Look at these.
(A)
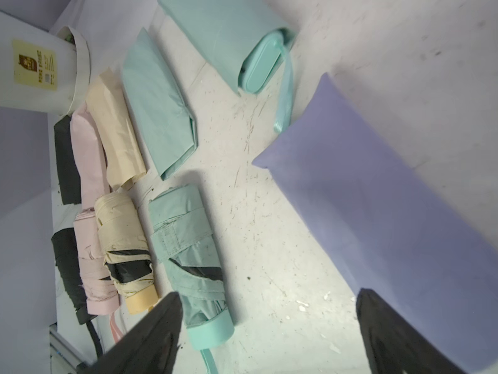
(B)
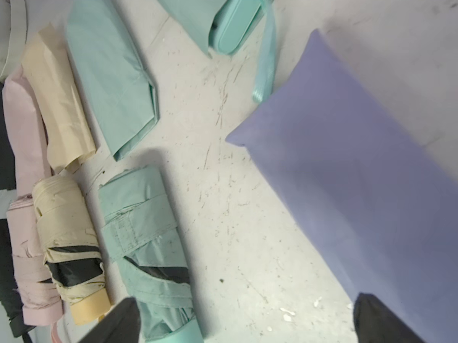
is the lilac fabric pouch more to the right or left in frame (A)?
right
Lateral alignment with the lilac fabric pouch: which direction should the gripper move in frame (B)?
right
